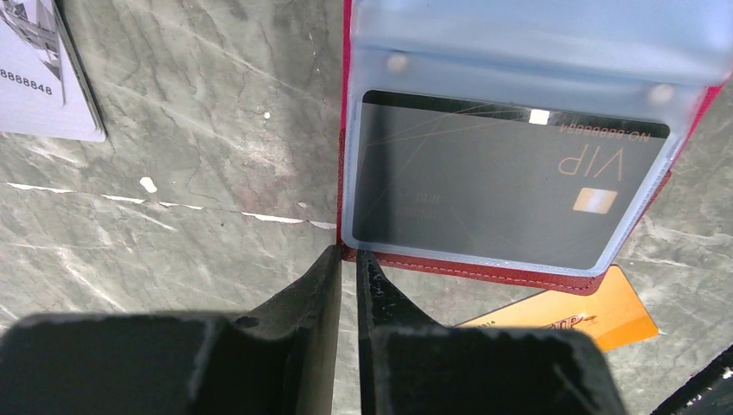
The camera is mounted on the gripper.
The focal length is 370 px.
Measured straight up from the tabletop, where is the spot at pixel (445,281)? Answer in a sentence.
Its height is 0.0 inches.
